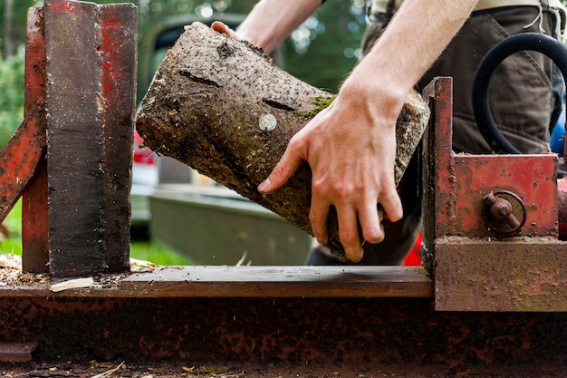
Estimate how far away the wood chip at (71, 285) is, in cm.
153.4
